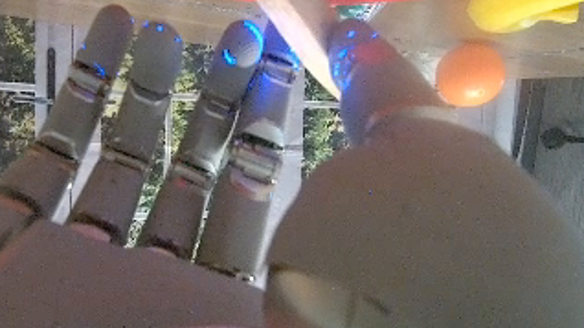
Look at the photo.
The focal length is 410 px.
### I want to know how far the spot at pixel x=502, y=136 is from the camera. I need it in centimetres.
98.2 cm.

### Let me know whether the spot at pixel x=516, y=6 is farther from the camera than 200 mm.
Yes.

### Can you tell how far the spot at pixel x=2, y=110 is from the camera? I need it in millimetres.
571 mm.

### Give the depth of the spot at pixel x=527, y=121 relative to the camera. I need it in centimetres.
203.1 cm.

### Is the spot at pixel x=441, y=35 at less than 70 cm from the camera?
Yes.

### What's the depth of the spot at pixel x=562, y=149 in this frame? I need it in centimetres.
196.0 cm.

